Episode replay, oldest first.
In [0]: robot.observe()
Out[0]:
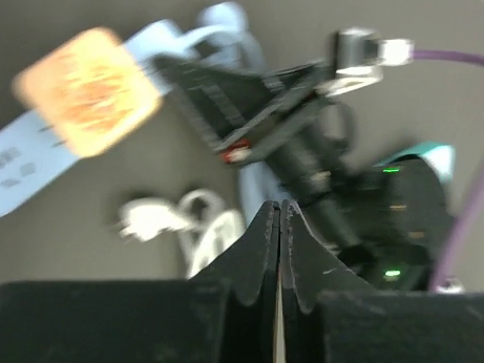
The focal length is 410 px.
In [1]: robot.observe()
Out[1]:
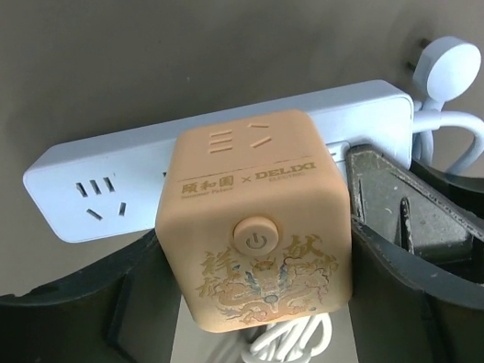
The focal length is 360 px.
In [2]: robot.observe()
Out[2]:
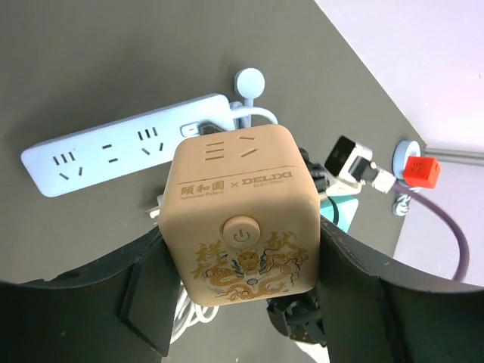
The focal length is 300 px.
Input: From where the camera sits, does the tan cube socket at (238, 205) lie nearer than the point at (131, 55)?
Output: yes
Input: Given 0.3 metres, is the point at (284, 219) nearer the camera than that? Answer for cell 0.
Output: yes
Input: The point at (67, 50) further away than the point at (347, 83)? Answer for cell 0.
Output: no
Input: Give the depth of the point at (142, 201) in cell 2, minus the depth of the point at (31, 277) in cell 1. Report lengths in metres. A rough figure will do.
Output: 0.12 metres
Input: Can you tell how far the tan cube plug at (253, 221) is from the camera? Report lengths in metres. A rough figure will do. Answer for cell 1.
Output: 0.10 metres
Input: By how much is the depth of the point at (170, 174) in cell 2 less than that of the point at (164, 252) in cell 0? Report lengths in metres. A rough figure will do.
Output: 0.26 metres
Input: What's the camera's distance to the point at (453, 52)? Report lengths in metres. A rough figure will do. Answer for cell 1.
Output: 0.19 metres
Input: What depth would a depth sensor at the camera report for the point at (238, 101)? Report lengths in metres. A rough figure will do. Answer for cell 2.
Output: 0.39 metres
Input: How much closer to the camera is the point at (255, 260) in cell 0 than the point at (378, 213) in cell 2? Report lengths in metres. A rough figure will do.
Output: 0.67 metres
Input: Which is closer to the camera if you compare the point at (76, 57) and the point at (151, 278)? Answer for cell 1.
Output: the point at (151, 278)
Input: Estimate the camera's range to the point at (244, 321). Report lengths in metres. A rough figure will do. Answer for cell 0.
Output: 0.05 metres
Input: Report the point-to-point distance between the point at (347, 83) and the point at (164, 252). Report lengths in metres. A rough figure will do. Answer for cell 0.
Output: 0.21 metres
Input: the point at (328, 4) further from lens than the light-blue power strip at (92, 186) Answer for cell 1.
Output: yes
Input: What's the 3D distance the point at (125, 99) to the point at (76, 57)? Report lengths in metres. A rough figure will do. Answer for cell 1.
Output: 0.03 metres
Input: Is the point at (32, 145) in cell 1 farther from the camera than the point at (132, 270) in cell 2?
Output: yes
